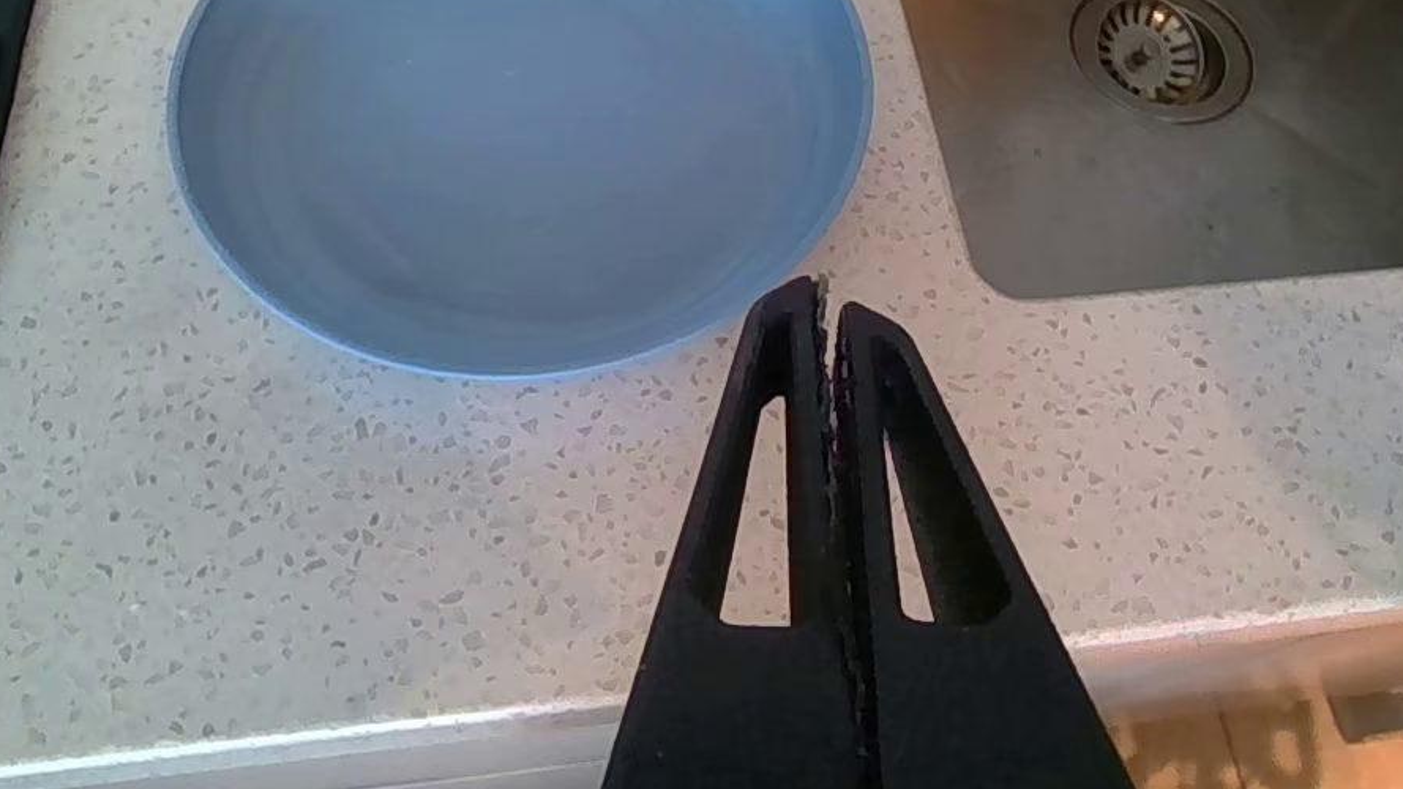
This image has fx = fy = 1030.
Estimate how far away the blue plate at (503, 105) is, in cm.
28.2
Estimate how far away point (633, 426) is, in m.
0.266
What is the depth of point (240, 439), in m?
0.255
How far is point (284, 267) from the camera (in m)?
0.256
